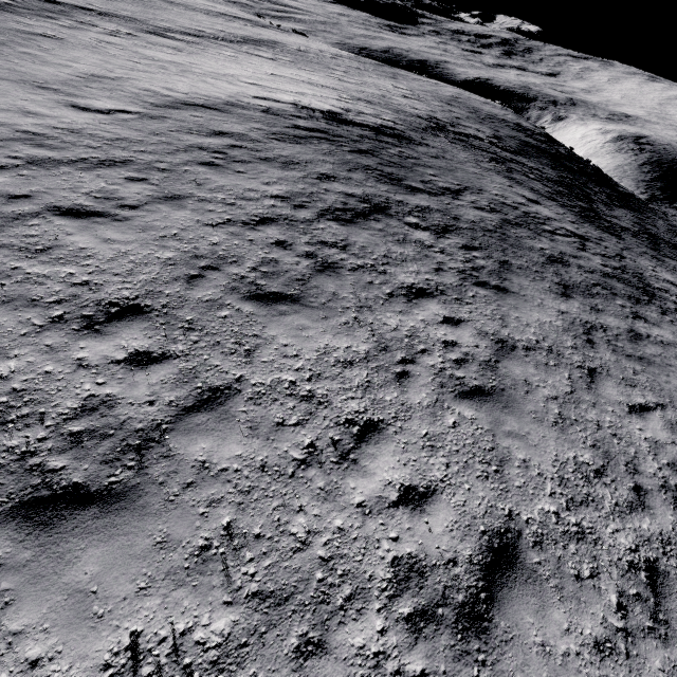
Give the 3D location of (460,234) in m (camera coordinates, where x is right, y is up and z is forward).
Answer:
(3.94, 3.36, 10.91)

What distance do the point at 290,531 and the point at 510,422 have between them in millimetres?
3972

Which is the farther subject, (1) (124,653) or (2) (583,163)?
(2) (583,163)

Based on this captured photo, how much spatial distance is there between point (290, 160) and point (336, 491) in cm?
1087

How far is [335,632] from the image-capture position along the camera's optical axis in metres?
3.19

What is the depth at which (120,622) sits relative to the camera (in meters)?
2.92

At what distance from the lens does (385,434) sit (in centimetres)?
485

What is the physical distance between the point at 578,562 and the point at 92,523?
561 centimetres

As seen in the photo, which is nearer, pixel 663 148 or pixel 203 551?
pixel 203 551

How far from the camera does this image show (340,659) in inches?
121

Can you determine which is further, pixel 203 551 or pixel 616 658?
pixel 616 658

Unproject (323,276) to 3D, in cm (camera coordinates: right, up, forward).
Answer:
(-33, 133, 725)

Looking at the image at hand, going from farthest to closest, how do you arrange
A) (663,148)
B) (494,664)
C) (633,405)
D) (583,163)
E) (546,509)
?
1. (663,148)
2. (583,163)
3. (633,405)
4. (546,509)
5. (494,664)

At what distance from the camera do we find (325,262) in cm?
763

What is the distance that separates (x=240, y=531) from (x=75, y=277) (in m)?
4.87

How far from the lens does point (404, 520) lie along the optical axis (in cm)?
405

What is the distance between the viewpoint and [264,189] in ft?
30.8

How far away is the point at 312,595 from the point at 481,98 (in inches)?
1796

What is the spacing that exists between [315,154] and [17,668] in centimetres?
1355

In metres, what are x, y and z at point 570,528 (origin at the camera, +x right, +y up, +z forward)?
(3.14, -2.57, 4.57)

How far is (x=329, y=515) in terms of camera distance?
390 cm

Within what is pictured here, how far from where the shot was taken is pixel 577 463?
5.44 metres

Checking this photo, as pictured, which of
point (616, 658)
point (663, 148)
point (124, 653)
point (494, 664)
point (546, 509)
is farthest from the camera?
point (663, 148)
